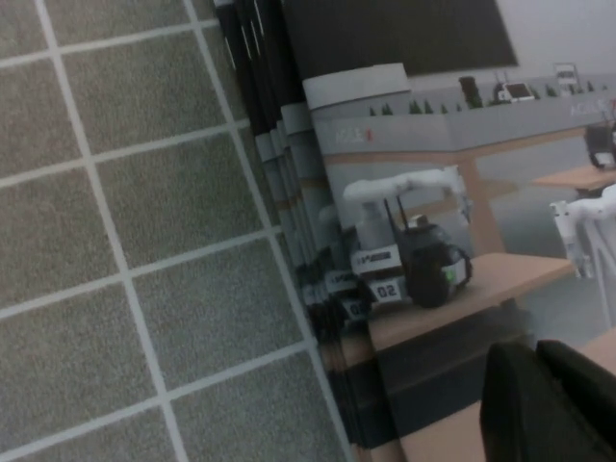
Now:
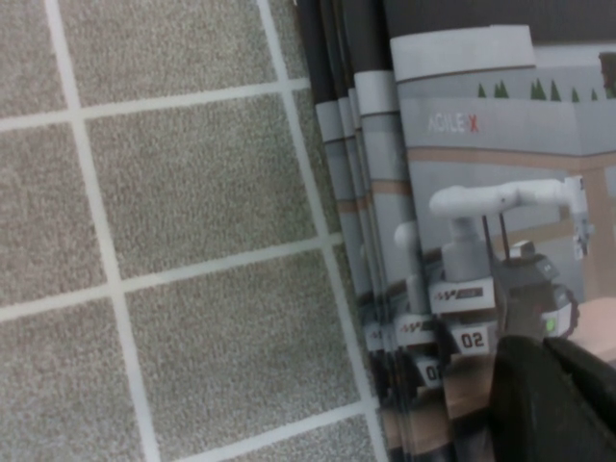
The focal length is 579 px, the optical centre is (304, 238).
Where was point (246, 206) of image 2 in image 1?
[211, 212]
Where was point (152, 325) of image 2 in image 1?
[152, 299]
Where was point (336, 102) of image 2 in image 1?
[268, 133]
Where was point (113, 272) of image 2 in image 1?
[122, 265]
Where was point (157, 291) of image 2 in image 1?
[154, 275]
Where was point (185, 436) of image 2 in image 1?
[181, 371]
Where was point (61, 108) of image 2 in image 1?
[78, 157]
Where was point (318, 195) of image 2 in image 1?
[262, 200]
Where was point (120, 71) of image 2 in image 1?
[116, 128]
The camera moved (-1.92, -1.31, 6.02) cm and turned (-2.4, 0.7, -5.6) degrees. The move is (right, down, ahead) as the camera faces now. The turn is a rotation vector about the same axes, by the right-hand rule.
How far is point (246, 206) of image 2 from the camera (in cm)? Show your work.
Same point in image 1: (211, 212)
Lens distortion: small
Corrected for the turn = (211, 212) rotated by (2.4, -0.7, 5.6) degrees = (208, 178)
Disparity in x = 208 − 246 = -38 px
Pixels from centre = 208 − 304 = -96 px
Depth = (focal length × move right − pixels from centre × move ahead) / disparity = (579 × (-1.92) − (-96) × 6.02) / (-38) = (-1111.68 − (-577.92)) / (-38) = -533.76 / (-38) = 14.0 cm
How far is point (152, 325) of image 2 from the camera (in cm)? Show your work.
Same point in image 1: (152, 299)
Lens distortion: small
Corrected for the turn = (152, 299) rotated by (2.4, -0.7, 5.6) degrees = (141, 259)
Disparity in y = 259 − 325 = -66 px
Pixels from centre = 259 − 238 = 21 px
Depth = (focal length × move down − pixels from centre × move ahead) / disparity = (579 × (-1.31) − 21 × 6.02) / (-66) = (-758.49 − 126.42) / (-66) = -884.91 / (-66) = 13.4 cm
